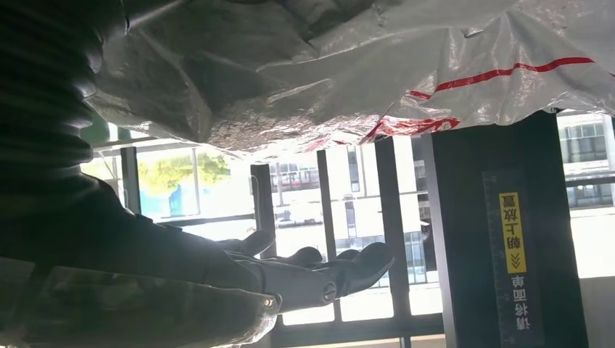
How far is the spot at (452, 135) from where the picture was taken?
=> That's 0.328 m.
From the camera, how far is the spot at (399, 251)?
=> Looks like 1.153 m.
